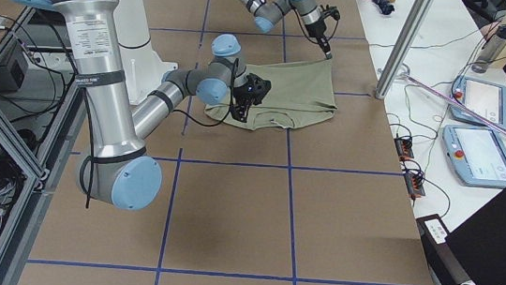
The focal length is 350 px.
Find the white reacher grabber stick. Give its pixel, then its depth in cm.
(453, 103), 152.6 cm
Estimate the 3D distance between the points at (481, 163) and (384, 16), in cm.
106.2
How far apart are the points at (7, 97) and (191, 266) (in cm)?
218.5
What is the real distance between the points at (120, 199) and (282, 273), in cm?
55.3
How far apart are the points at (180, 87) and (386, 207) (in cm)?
76.9
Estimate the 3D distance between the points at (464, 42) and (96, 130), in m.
2.011
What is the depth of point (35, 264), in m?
1.028
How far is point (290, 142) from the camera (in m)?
1.305
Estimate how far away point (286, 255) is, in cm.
104.8
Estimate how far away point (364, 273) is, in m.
1.016
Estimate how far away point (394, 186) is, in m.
1.188
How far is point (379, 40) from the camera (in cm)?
184.5
